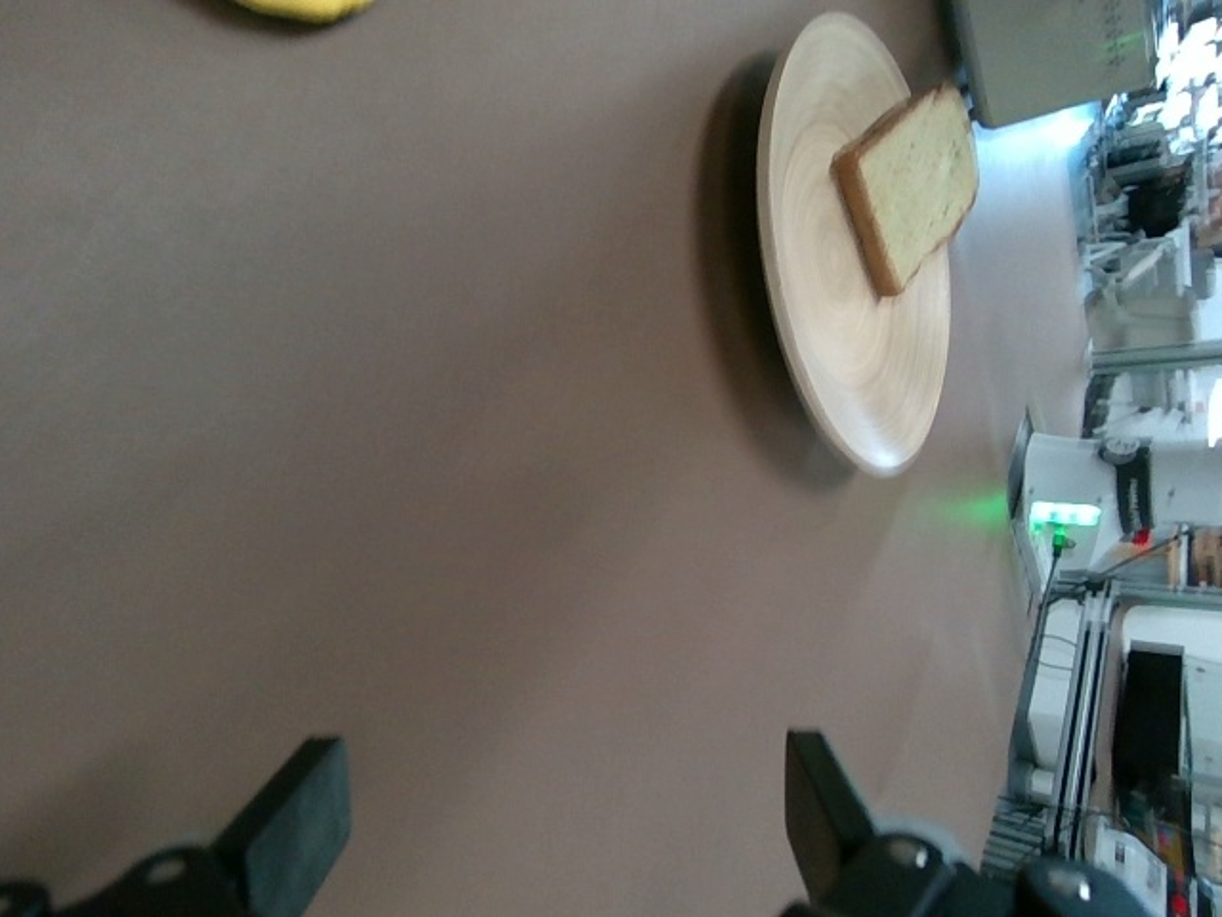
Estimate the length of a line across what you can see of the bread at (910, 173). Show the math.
Physical size ≈ 11.5 cm
Opposite edges: (889, 111), (937, 248)
Apparent size = √((937 − 889)² + (248 − 111)²) = 145 px
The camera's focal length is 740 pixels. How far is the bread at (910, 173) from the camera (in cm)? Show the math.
Depth = focal length × physical size ÷ apparent size = 740 × 11.5 ÷ 145 = 58.7 cm
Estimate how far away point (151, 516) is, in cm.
20.2
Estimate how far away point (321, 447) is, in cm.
24.1
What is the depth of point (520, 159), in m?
0.312
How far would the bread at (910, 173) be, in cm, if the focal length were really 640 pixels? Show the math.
Depth = focal length × physical size ÷ apparent size = 640 × 11.5 ÷ 145 = 50.8 cm
